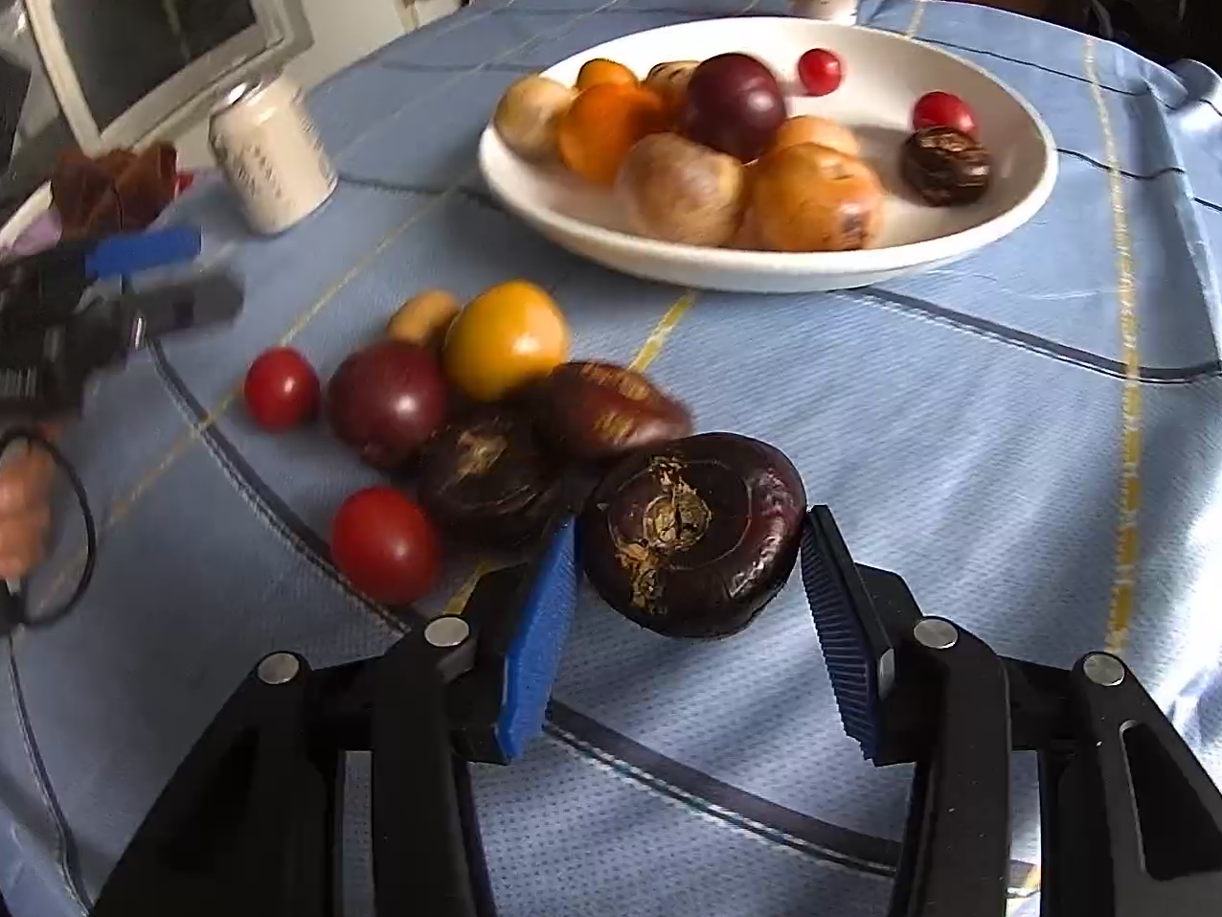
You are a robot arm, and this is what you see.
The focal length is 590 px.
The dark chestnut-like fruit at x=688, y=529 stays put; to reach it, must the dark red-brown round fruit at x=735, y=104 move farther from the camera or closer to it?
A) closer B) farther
A)

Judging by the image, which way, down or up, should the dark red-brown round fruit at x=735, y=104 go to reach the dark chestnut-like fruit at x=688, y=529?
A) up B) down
B)

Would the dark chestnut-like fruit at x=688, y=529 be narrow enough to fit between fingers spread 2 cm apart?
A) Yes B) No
B)

